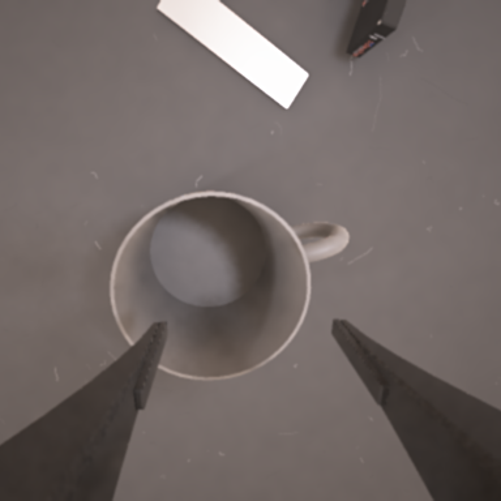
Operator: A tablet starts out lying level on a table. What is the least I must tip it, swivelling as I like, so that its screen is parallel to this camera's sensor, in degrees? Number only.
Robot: 17
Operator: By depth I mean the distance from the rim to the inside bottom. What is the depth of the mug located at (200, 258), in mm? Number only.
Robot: 77
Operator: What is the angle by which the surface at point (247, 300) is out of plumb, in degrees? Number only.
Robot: 5
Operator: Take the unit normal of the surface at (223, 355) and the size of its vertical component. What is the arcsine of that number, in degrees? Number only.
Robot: 2
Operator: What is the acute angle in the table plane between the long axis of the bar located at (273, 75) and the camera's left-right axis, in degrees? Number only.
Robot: 34
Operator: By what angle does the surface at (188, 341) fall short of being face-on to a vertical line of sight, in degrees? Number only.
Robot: 88
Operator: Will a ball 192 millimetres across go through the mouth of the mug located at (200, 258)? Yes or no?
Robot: No.
